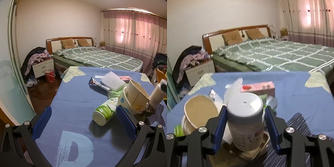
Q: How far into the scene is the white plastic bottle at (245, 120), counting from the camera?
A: 10.0 centimeters
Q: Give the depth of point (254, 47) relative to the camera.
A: 223.7 centimeters
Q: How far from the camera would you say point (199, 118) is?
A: 17.1 centimeters
